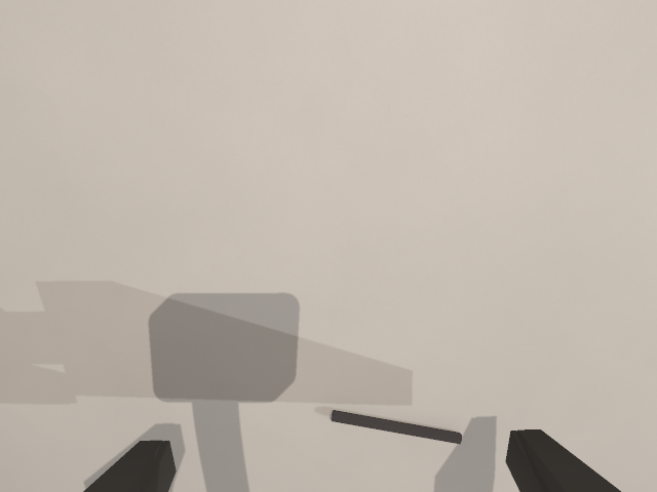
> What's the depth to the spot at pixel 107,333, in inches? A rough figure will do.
about 5 in
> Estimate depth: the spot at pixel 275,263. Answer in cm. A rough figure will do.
about 13 cm
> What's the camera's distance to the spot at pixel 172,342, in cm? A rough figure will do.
about 14 cm
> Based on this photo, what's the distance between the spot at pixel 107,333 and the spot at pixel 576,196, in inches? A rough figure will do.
about 6 in
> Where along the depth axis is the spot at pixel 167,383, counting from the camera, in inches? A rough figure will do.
about 6 in
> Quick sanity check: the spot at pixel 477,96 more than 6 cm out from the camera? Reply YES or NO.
YES
